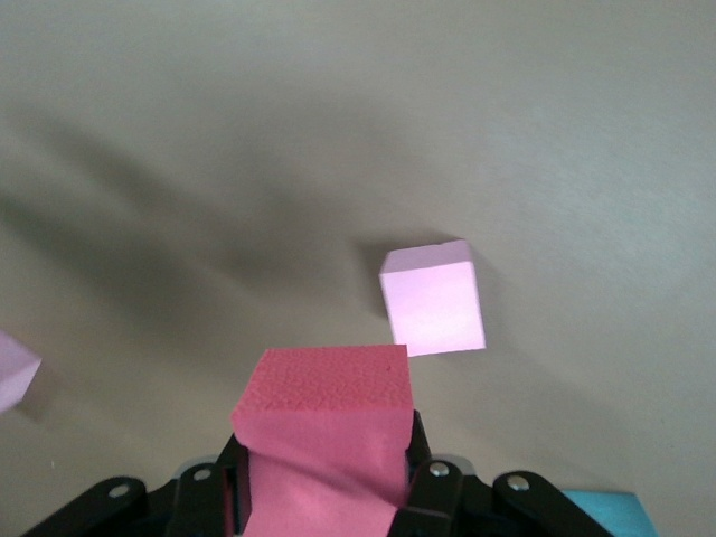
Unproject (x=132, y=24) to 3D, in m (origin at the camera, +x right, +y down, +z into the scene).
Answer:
(-0.173, -0.186, 0.324)

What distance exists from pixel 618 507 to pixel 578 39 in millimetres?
361

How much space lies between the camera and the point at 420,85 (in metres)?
0.303

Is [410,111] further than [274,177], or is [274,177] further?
[274,177]

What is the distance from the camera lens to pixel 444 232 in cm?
33.1

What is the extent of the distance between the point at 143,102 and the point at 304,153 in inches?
5.38

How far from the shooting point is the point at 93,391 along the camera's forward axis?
437mm

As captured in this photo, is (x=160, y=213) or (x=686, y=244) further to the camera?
(x=160, y=213)

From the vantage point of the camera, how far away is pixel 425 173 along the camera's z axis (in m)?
0.320

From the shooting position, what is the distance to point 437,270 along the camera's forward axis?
0.282 m

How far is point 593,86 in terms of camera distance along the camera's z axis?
285 millimetres

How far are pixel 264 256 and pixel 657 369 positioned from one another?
1.062 ft

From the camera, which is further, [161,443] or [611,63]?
[161,443]

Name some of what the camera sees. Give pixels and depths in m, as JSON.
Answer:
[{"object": "red block", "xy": [324, 431], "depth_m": 0.129}]

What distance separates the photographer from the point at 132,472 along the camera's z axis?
461 mm

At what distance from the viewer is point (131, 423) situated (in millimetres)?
441

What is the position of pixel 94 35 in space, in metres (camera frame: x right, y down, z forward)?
(-0.206, -0.182, 0.332)

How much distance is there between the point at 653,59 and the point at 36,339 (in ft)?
1.882
